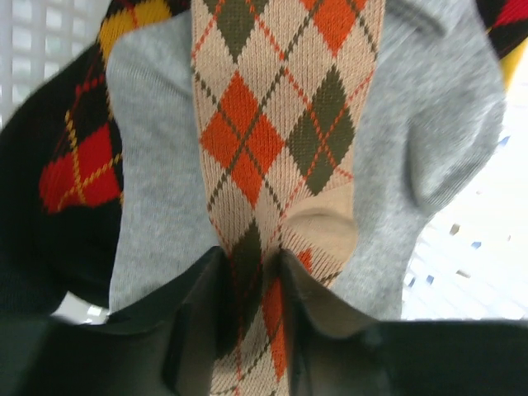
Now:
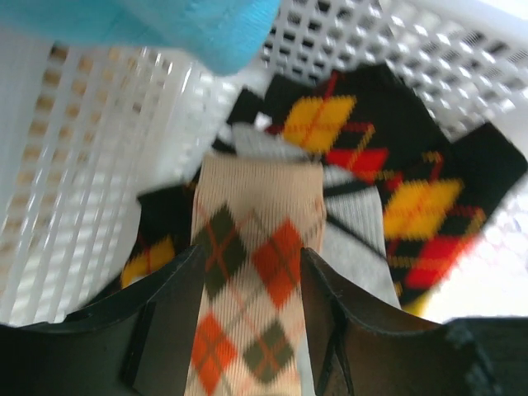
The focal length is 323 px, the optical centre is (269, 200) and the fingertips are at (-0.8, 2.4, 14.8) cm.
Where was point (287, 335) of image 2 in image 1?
[348, 102]
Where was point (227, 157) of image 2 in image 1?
out of view
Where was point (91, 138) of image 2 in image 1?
out of view
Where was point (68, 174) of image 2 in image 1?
out of view
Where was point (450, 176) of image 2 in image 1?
out of view
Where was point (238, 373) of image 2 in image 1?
[284, 174]
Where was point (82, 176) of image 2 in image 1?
out of view
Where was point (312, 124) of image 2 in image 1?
out of view
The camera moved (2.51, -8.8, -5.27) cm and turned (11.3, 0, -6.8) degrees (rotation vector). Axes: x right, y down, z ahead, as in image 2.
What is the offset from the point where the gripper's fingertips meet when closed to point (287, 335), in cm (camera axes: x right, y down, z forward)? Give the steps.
In image 1: (348, 102)
Lens distortion: small
Without the rotation = (348, 102) rotated by (-11.3, 0, 6.8) degrees = (352, 178)
Shift in y = 178 - 335 = -157 px
Pixels from centre = 178 - 200 = -22 px
Depth = (focal length * move down - pixels from centre * move ahead) / shift = (323 * (-8.8) - (-22) * (-5.27)) / (-157) = (-2842.4 - 115.94) / (-157) = -2958.34 / (-157) = 18.8 cm
Right of the camera = (x - centre x) * depth / focal length = (287 - 269) * 18.8 / 323 = 1.0 cm
Down from the camera = (y - centre y) * depth / focal length = (335 - 200) * 18.8 / 323 = 7.9 cm
From the fingertips = (right, down, depth) - fingertips = (1.0, 7.9, 18.8) - (-0.8, 2.4, 14.8) = (1.8, 5.5, 4.0) cm
Would the fingertips close on that exact spot? no
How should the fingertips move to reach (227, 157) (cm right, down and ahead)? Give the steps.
In image 1: out of view, so can't triangulate
Depth ≈ 18.3 cm
Right of the camera = (x - centre x) * depth / focal length = (227 - 269) * 18.3 / 323 = -2.4 cm
Down from the camera = (y - centre y) * depth / focal length = (157 - 200) * 18.3 / 323 = -2.4 cm
From the fingertips = (right, down, depth) - fingertips = (-2.4, -2.4, 18.3) - (-0.8, 2.4, 14.8) = (-1.6, -4.8, 3.5) cm
Would the fingertips close on that exact spot? no
